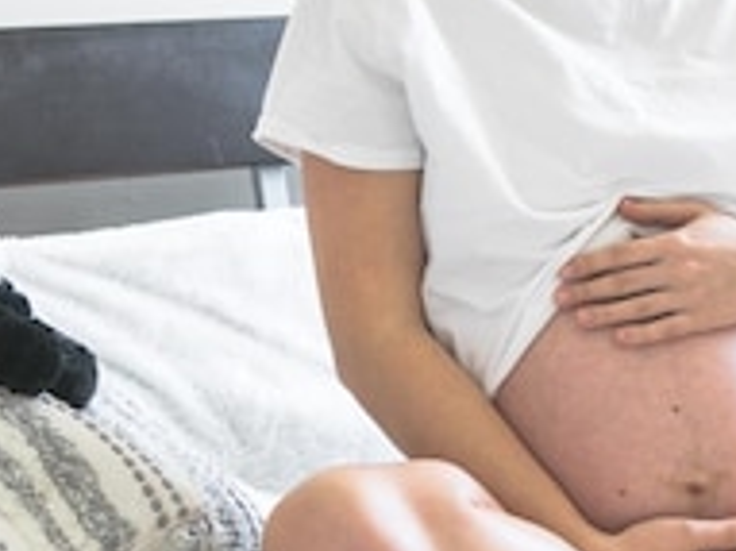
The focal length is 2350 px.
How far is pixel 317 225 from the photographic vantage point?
1576 millimetres

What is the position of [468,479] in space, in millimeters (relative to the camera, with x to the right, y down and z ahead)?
(61, 123, 1418)

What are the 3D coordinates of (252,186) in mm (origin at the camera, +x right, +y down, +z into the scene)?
(-107, -82, 2185)

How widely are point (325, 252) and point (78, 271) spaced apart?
305 mm

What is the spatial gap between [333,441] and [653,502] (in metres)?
0.37

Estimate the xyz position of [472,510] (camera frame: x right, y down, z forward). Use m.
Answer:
(0.06, 0.14, 1.37)

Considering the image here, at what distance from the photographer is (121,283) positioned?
5.98ft

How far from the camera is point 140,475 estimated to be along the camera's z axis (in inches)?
60.3

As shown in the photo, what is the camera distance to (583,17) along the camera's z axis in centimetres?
162

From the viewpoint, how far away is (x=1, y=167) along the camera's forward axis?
2.00m

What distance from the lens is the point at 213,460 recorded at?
5.49ft

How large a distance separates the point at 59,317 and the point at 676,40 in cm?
49

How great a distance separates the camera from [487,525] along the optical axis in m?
1.36

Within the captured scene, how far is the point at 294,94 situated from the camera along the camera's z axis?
1.57 meters

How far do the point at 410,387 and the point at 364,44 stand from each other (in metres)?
0.23

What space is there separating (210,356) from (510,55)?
0.36m

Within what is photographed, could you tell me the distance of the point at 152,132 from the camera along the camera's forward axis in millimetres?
2063

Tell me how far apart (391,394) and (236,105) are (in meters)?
0.64
